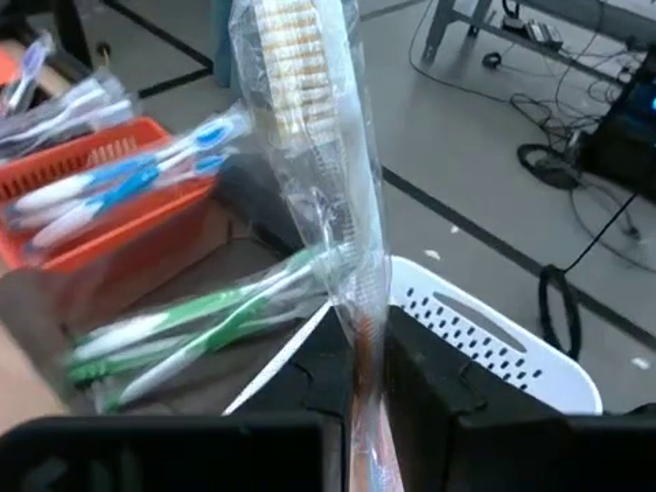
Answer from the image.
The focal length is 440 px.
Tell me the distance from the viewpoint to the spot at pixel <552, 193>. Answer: Roughly 1953 millimetres
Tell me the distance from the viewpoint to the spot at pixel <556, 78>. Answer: Roughly 2729 millimetres
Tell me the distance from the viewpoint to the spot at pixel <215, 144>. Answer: Roughly 331 millimetres
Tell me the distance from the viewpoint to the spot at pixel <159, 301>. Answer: Roughly 330 millimetres
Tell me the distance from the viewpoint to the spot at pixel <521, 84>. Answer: Roughly 2605 millimetres
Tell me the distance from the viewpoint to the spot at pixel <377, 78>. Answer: Roughly 2387 millimetres
